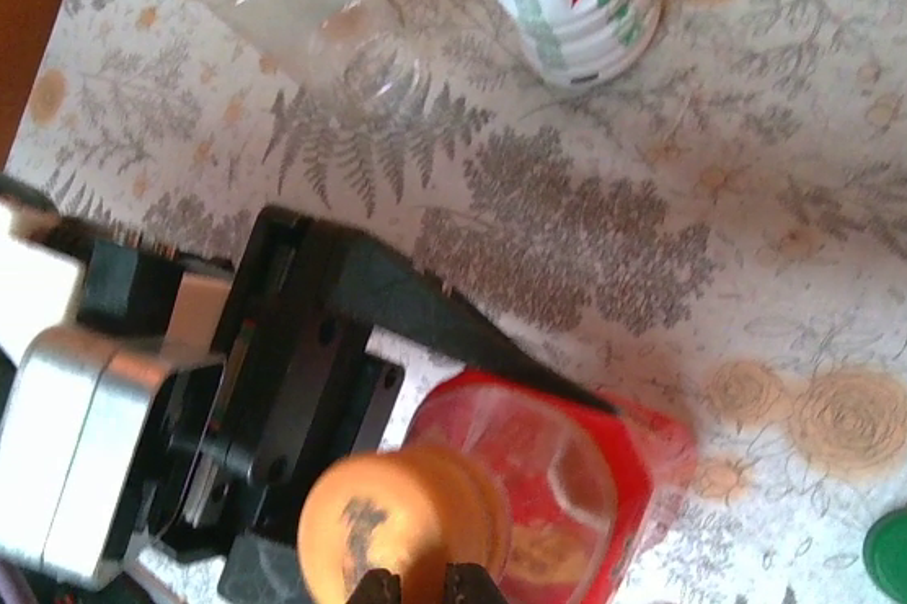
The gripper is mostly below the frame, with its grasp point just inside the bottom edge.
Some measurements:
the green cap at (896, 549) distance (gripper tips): 23.4 centimetres
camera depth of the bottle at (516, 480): 13.5 centimetres
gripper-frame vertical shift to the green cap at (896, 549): Down: 9.2 centimetres
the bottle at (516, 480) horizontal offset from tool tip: Right: 2.0 centimetres
